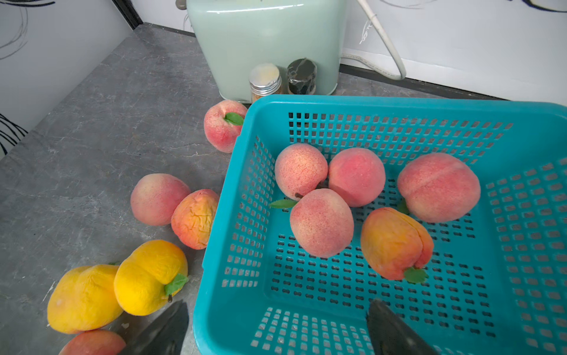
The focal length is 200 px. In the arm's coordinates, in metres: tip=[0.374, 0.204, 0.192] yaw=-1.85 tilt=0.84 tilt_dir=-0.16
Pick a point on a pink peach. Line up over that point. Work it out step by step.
Pink peach: at (221, 132)
Going straight down, the gripper lands at: (297, 270)
Offset right in the image: about -0.107 m
Offset up in the image: about 0.177 m
Image right, in the arm's axes = (cos(yaw), sin(yaw)) = (cos(-1.85), sin(-1.85)) = (-0.276, -0.961)
Image up, in the arm's axes = (-sin(yaw), cos(yaw)) = (0.961, -0.276)
Move = offset right * image right + offset up * image up = -0.107 * (-0.276, -0.961) + 0.177 * (0.961, -0.276) = (0.200, 0.054) m
Goal = tip + move = (0.374, 0.204) + (0.200, 0.054) = (0.574, 0.258) m
Distance to move = sqrt(0.200^2 + 0.054^2) = 0.207 m
Lined up before the move (within 0.02 m)? 0.207 >= 0.02, so no
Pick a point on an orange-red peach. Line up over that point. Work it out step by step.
Orange-red peach: at (357, 175)
Going straight down, the gripper lands at: (297, 270)
Offset right in the image: about 0.076 m
Offset up in the image: about 0.100 m
Image right, in the arm's axes = (cos(yaw), sin(yaw)) = (cos(-1.85), sin(-1.85)) = (-0.276, -0.961)
Image up, in the arm's axes = (-sin(yaw), cos(yaw)) = (0.961, -0.276)
Move = offset right * image right + offset up * image up = 0.076 * (-0.276, -0.961) + 0.100 * (0.961, -0.276) = (0.075, -0.101) m
Goal = tip + move = (0.374, 0.204) + (0.075, -0.101) = (0.449, 0.103) m
Distance to move = sqrt(0.075^2 + (-0.101)^2) = 0.126 m
Lined up before the move (within 0.02 m)? 0.126 >= 0.02, so no
